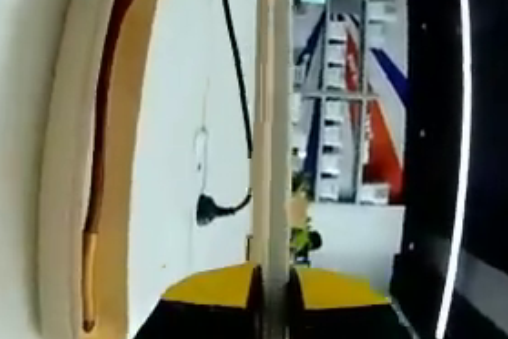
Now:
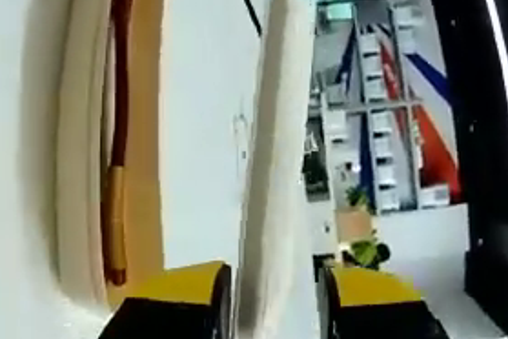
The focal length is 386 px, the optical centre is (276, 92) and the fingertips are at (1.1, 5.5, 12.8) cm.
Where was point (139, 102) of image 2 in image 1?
[115, 160]
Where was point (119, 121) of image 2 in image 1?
[95, 174]
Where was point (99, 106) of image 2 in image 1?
[83, 158]
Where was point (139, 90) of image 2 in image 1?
[116, 147]
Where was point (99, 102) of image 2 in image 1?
[83, 155]
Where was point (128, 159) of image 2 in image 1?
[101, 217]
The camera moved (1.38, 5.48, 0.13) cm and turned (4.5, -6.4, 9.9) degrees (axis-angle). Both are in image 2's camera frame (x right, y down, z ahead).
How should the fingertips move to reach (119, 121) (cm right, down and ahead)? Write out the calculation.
In image 1: (95, 174)
Lens distortion: too large to triangulate
Estimated depth ≈ 16.2 cm
Right of the camera ≈ -7.0 cm
Down from the camera ≈ 1.3 cm
From the fingertips = (right, down, depth) − fingertips = (-7.0, 1.3, 16.2) − (1.1, 5.5, 12.8) = (-8.1, -4.2, 3.4) cm
Between the fingers? no
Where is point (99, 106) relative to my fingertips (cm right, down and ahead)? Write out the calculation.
In image 1: (83, 158)
Lens distortion: too large to triangulate
Estimated depth ≈ 13.3 cm
Right of the camera ≈ -6.6 cm
Down from the camera ≈ 0.5 cm
From the fingertips = (right, down, depth) − fingertips = (-6.6, 0.5, 13.3) − (1.1, 5.5, 12.8) = (-7.7, -5.0, 0.5) cm
Between the fingers? no
